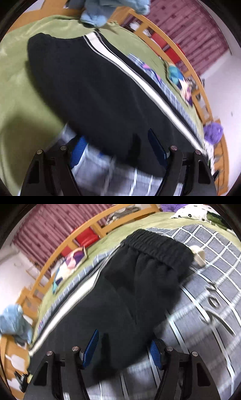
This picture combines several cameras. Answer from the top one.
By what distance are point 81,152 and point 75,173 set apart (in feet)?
0.085

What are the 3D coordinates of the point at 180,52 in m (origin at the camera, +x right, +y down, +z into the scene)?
(0.584, -0.499, 0.631)

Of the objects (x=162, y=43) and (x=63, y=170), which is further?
(x=162, y=43)

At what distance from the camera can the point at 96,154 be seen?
0.309 feet

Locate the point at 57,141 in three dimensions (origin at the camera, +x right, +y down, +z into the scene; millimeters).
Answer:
(-64, 38, 75)

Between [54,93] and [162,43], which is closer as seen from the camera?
[54,93]

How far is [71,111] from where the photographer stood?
9.6cm

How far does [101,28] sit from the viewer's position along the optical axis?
358 mm

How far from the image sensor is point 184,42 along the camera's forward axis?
1.334m

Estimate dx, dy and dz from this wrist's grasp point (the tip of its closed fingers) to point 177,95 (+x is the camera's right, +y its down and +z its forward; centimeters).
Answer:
(39.6, -9.6, 40.2)

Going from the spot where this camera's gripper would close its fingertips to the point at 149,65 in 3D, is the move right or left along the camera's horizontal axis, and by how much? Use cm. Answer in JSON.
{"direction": "right", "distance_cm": 15.5}

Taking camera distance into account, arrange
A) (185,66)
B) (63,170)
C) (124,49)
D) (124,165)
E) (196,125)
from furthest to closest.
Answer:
(185,66) > (196,125) > (124,49) > (124,165) > (63,170)

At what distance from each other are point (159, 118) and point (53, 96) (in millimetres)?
211

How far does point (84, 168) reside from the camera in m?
0.077

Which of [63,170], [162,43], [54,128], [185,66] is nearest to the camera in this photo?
[63,170]

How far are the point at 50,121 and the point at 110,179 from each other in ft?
0.314

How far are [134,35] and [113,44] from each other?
0.547 m

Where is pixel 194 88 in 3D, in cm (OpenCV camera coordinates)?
(168.0, -36.7, 152.2)

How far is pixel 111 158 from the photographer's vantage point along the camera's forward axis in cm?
10.0

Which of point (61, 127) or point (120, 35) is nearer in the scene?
point (61, 127)

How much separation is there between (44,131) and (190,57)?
2.574m

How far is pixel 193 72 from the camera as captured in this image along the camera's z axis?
0.686 meters

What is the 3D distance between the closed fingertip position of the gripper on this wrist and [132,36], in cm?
77.9

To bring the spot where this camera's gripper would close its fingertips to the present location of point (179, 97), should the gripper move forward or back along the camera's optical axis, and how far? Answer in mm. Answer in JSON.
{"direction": "forward", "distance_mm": 423}

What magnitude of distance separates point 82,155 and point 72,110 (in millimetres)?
52

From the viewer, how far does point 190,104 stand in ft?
1.956

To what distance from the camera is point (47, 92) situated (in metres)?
0.089
